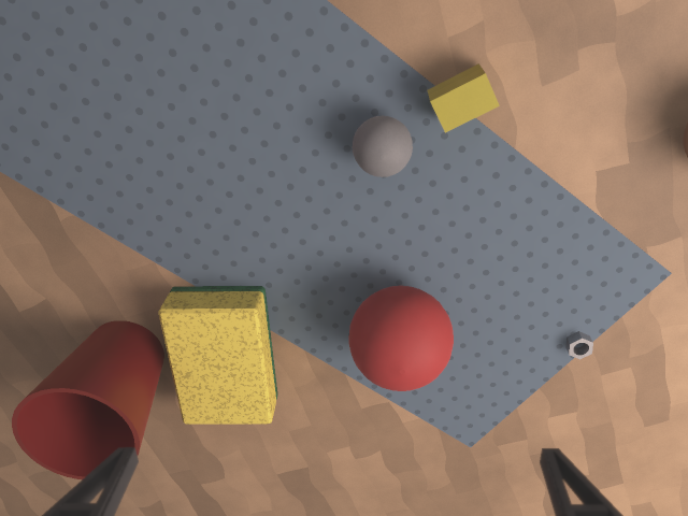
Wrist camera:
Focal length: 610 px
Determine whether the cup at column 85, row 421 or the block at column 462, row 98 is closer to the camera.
The block

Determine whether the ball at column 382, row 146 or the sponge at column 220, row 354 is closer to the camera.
The ball

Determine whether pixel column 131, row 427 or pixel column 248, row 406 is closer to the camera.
Pixel column 131, row 427

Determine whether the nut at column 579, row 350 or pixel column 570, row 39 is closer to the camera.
Pixel column 570, row 39

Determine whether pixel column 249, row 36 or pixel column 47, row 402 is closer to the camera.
Pixel column 249, row 36

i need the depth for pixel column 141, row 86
Approximately 353 millimeters

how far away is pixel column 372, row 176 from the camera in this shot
Approximately 371 millimeters

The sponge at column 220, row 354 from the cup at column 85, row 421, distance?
Approximately 105 millimeters

